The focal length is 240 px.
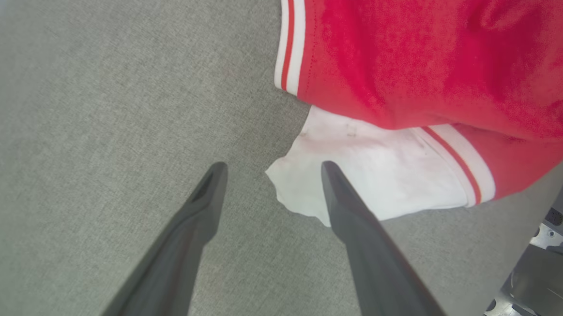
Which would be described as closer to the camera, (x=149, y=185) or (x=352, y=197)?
(x=352, y=197)

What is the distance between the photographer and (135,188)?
167 mm

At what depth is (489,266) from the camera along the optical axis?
0.17m

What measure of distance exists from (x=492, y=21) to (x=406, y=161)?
8.1 cm

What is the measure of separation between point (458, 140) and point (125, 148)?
221 mm

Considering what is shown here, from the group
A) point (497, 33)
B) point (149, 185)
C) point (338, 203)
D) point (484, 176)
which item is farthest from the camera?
point (149, 185)

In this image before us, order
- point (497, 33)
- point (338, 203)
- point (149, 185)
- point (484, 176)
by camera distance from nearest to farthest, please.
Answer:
1. point (338, 203)
2. point (497, 33)
3. point (484, 176)
4. point (149, 185)

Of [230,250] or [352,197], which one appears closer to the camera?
[352,197]

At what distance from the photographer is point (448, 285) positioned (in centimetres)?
17.3

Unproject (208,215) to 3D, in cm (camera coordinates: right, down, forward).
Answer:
(-2.4, 1.9, 7.9)

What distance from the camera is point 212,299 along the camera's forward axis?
0.17 meters

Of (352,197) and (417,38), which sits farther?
(417,38)

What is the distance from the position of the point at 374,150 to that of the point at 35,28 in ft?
0.93

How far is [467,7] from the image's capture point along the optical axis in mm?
103

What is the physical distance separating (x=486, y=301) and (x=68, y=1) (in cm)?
41.0

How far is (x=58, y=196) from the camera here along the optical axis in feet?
0.56

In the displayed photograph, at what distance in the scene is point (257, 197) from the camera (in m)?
0.16

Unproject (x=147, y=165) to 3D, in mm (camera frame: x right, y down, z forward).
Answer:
(-95, 5, 167)

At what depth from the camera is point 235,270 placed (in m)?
0.16

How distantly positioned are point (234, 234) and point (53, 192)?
142 mm

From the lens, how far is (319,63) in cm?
13.2

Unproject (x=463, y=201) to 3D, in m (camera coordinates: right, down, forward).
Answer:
(0.113, 0.027, 0.144)

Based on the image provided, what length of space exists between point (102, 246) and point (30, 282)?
0.07 meters
